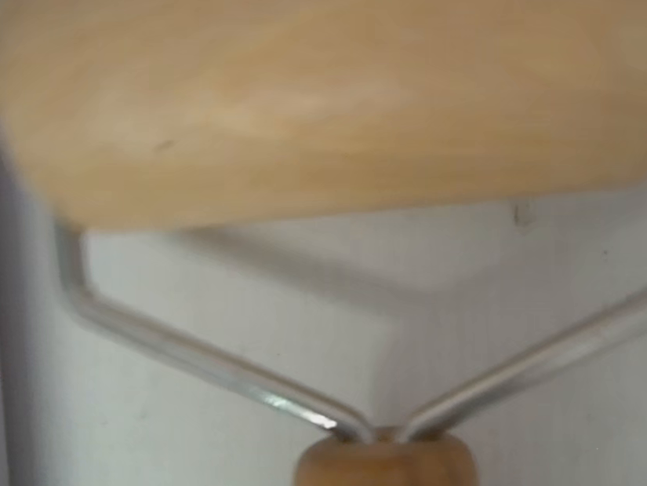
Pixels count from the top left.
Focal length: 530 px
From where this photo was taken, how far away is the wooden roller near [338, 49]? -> About 7.7 centimetres.
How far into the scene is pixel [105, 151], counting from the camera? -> About 8.5 centimetres.
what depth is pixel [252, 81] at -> About 7.9 centimetres.
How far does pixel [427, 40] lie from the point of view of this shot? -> About 7.5 centimetres.
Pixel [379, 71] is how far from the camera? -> About 7.6 centimetres.
